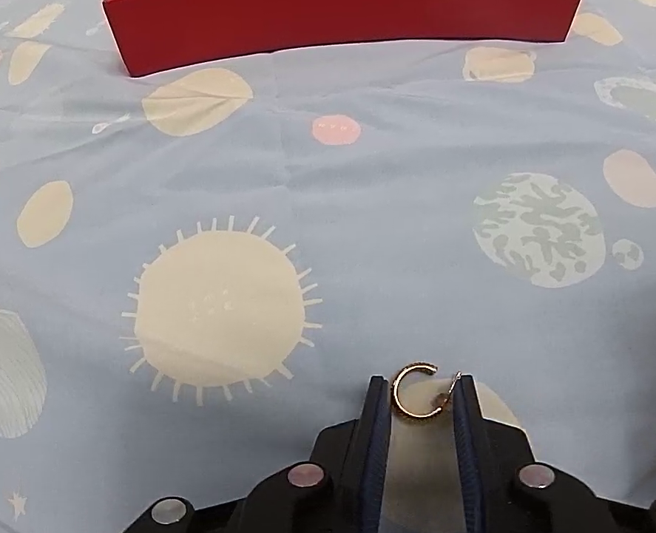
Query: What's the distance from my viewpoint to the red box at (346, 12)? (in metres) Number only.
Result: 0.192
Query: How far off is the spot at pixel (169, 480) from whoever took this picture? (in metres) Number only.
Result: 0.121
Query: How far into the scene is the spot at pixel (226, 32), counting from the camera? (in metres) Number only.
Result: 0.197
